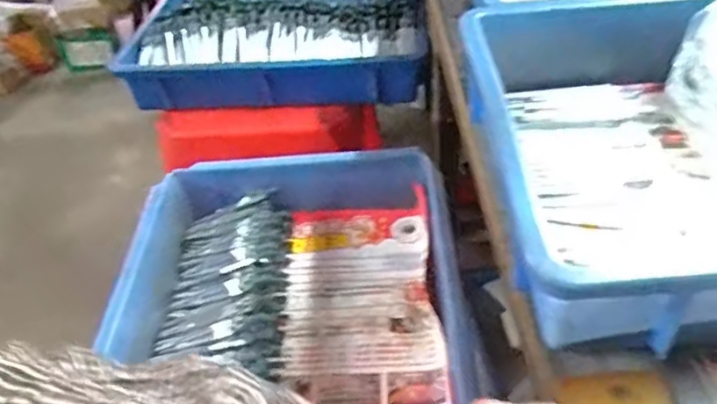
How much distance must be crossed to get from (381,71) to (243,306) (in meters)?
0.406

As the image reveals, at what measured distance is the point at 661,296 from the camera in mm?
289

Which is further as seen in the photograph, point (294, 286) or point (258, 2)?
point (258, 2)

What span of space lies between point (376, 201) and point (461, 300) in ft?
0.650

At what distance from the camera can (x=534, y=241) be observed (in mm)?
304

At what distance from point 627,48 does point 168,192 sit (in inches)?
17.71

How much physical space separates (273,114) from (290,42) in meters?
0.101

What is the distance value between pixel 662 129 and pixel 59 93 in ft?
5.557

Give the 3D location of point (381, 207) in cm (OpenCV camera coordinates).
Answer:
(2.4, 0.7, 67.9)

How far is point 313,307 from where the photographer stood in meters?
0.597

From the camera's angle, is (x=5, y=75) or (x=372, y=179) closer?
(x=372, y=179)

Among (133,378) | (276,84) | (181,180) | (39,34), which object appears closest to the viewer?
(133,378)

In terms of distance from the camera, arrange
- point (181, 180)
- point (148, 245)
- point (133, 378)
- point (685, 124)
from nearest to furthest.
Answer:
point (133, 378), point (685, 124), point (148, 245), point (181, 180)

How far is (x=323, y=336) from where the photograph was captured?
571 mm

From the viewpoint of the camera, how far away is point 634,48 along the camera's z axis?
1.684 feet

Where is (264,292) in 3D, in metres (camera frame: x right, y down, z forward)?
(-0.085, 0.083, 0.566)

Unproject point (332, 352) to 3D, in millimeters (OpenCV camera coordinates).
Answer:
(-24, 135, 559)

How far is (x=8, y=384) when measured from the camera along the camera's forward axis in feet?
0.885

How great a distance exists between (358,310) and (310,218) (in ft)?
0.431

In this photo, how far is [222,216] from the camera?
668 millimetres

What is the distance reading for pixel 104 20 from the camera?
1.949 meters

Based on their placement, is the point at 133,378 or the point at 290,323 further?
the point at 290,323

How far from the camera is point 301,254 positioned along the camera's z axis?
0.648 m
